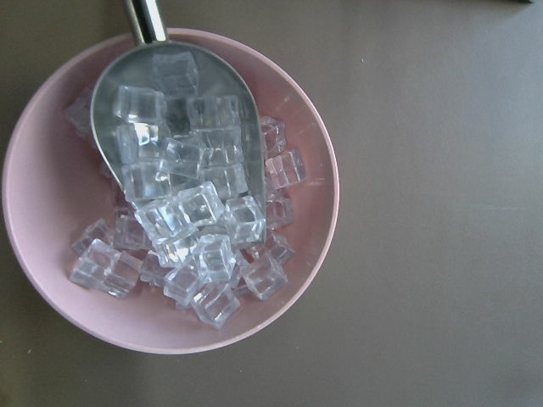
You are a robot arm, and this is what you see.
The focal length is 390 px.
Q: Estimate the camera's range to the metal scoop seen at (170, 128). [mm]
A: It's 245 millimetres away.
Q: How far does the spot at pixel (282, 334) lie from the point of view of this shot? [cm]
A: I'd say 35.7 centimetres.
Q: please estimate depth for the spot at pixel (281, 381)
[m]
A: The spot at pixel (281, 381) sits about 0.360 metres away.
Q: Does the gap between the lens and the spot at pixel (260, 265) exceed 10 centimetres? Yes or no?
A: yes
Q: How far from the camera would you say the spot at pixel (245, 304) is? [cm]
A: 27.7 centimetres or so.
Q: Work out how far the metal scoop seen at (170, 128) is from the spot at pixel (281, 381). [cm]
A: Looks like 25.0 centimetres.
